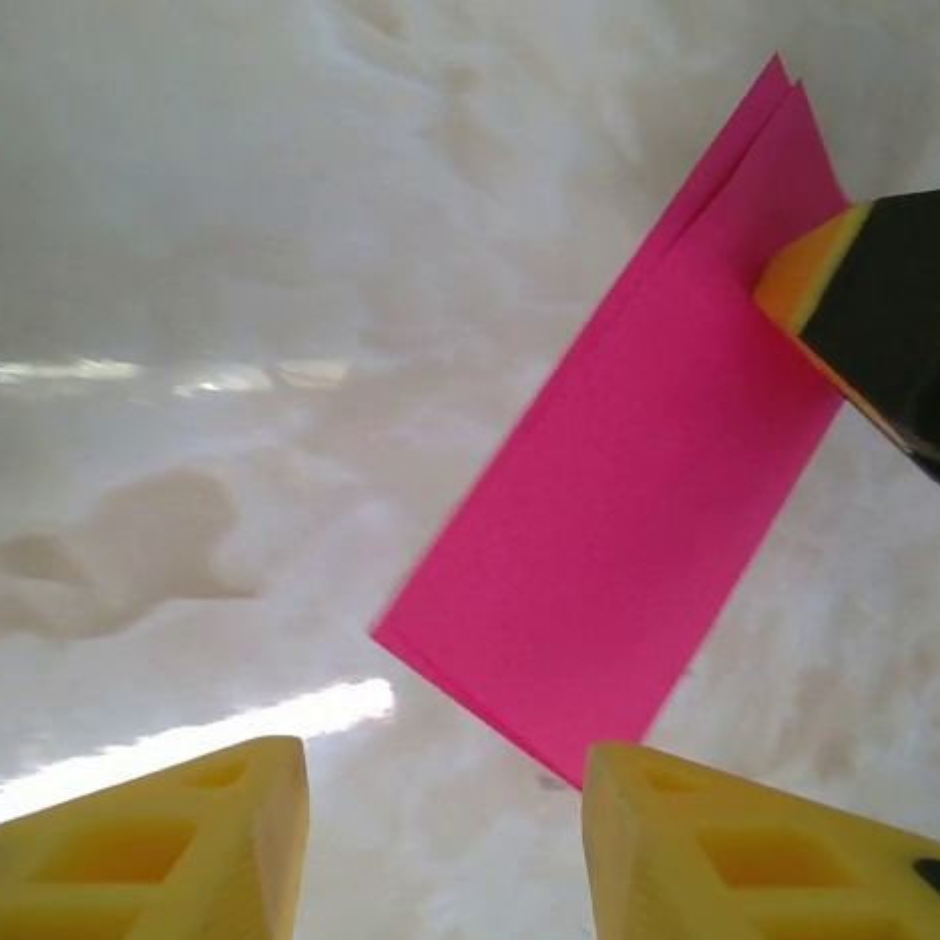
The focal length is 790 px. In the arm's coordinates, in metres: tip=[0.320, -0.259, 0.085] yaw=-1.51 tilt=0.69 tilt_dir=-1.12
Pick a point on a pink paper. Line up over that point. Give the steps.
Pink paper: at (567, 593)
Spot straight below the gripper: (218, 608)
Offset right in the picture ≈ 0.091 m
Offset up in the picture ≈ -0.016 m
Picture right, in the arm's axes = (cos(yaw), sin(yaw)) = (cos(-1.51), sin(-1.51)) = (0.061, -0.998)
Picture up, in the arm's axes = (-sin(yaw), cos(yaw)) = (0.998, 0.061)
Move = offset right × picture right + offset up × picture up = 0.091 × (0.061, -0.998) + (-0.016) × (0.998, 0.061) = (-0.010, -0.092) m
New position = tip + move = (0.320, -0.259) + (-0.010, -0.092) = (0.310, -0.351) m
Distance to move = √((-0.010)² + (-0.092)²) = 0.093 m
Lined up to begin with (within 0.02 m)? 0.093 ≥ 0.02, so no
